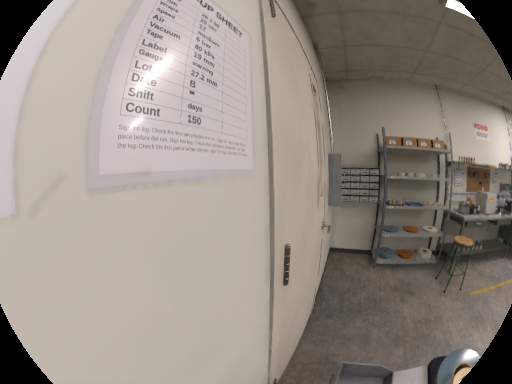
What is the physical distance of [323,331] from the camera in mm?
1065

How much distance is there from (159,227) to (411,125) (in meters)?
3.197

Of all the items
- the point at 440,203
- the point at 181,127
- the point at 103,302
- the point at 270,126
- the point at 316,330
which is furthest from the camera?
the point at 440,203

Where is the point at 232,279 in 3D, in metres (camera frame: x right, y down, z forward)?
(-0.035, 0.131, 0.228)

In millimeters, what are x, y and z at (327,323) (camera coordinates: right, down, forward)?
(678, 1247, 1152)

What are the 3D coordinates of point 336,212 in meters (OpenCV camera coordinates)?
(1.325, 0.337, 2.542)

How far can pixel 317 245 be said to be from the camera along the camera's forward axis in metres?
1.005

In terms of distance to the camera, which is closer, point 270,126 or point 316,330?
point 270,126

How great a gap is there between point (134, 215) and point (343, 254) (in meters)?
3.039

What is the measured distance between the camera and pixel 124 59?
0.254ft

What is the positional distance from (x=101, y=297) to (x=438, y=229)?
3.327 meters

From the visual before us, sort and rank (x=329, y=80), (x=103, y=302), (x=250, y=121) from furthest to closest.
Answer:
(x=329, y=80) → (x=250, y=121) → (x=103, y=302)

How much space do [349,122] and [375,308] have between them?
8.521ft

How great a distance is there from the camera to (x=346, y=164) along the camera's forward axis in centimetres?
237.8

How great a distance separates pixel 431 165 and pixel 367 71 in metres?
1.806

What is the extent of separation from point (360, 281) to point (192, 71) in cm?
246.8

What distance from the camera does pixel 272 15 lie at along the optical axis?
1.023 ft

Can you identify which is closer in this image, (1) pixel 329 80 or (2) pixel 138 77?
(2) pixel 138 77

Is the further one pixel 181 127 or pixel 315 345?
pixel 315 345

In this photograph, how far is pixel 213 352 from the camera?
17.6 centimetres

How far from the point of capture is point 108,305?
0.075 meters

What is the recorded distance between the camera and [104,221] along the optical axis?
0.086 meters

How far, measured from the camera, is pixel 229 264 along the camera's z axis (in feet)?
0.728
